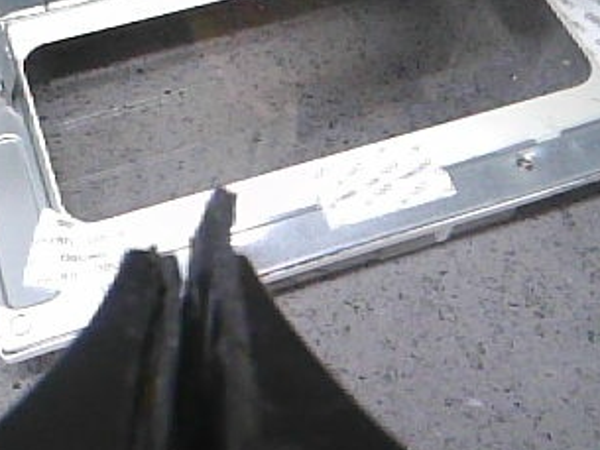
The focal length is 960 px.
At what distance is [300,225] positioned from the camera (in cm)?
35.2

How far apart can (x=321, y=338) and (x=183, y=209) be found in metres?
0.071

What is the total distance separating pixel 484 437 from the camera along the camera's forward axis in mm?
357

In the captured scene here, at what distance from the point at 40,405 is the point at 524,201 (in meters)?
0.306

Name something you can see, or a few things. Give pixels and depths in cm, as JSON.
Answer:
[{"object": "lowered oven door", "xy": [353, 197], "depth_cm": 35.9}]

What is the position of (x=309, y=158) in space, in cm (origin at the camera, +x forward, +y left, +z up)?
(41.0, -0.4, 2.8)

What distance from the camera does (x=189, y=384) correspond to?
0.112 m

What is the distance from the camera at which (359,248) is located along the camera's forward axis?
1.154ft

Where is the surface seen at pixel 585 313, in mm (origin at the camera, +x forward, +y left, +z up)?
(383, -105, -32)

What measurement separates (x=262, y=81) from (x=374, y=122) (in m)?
0.053

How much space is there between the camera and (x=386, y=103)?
428mm

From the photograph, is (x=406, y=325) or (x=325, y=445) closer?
(x=325, y=445)

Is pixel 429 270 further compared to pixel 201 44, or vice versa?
pixel 201 44

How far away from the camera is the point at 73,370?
9.0 centimetres

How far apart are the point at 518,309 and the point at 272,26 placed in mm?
167

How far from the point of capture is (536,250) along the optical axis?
0.396 m

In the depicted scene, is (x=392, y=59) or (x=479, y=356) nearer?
(x=479, y=356)

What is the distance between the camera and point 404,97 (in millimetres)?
429
